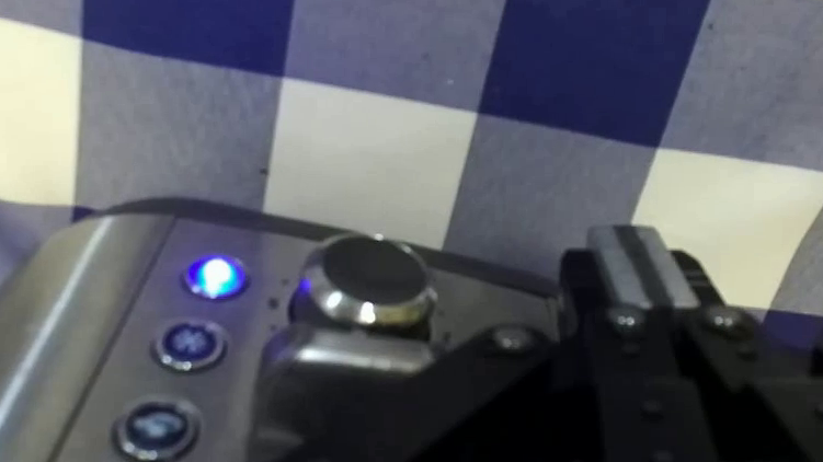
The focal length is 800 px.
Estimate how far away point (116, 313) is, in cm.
13.2
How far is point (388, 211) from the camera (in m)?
0.199
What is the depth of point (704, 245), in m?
0.206
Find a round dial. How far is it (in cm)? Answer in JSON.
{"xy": [377, 278], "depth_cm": 13.4}
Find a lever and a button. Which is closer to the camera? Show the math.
Lever: pixel (328, 366), depth ≈ 12.1 cm
Button: pixel (215, 278), depth ≈ 14.3 cm
Compare the depths: 12.1 < 14.3
Answer: lever
